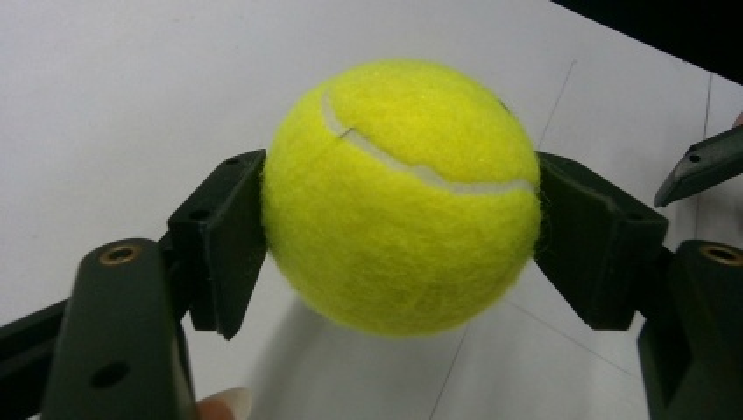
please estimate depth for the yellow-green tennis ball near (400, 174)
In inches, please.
2.9 in or so.
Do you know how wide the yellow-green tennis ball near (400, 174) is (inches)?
Maybe 2.5 in.
